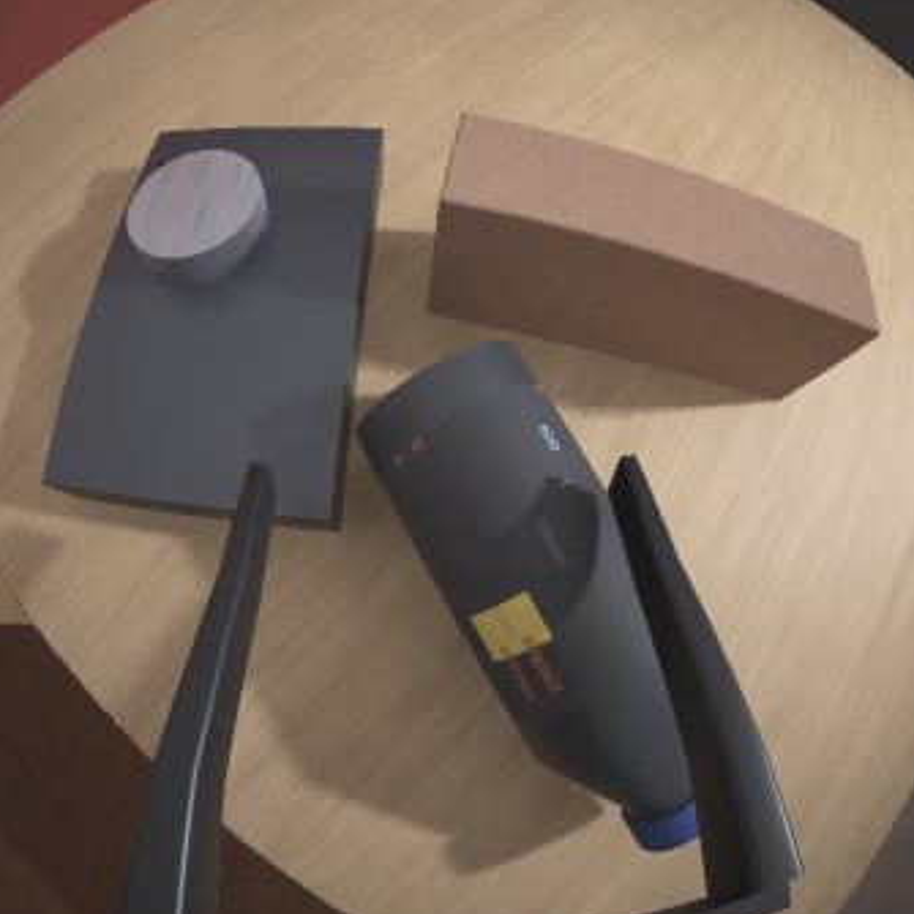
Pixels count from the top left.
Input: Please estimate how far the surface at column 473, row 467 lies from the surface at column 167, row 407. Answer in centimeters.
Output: 10.4
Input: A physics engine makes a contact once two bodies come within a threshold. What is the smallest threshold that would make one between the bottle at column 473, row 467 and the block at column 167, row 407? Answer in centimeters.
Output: 0.5
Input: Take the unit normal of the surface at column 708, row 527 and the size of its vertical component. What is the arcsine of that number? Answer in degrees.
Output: 90
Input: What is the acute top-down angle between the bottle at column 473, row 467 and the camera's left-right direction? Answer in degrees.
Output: 60
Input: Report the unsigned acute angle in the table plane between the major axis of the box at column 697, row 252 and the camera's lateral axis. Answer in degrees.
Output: 11
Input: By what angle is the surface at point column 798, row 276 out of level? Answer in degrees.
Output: 0
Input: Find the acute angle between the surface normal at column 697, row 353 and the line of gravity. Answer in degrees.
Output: 90
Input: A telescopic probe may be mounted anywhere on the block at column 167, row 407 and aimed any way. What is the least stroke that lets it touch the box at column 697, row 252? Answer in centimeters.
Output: 2.4
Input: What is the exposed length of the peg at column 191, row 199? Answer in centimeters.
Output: 1.7
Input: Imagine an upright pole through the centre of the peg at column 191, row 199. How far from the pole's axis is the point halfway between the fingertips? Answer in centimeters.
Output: 13.7
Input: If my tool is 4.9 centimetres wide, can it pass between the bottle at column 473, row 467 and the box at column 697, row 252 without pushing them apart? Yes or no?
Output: no
